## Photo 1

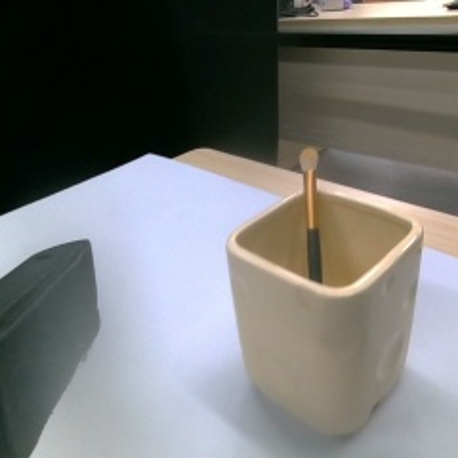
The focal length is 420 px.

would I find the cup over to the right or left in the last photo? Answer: right
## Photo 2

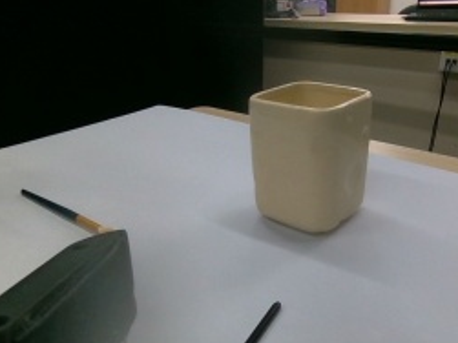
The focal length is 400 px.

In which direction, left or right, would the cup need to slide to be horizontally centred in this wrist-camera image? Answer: left
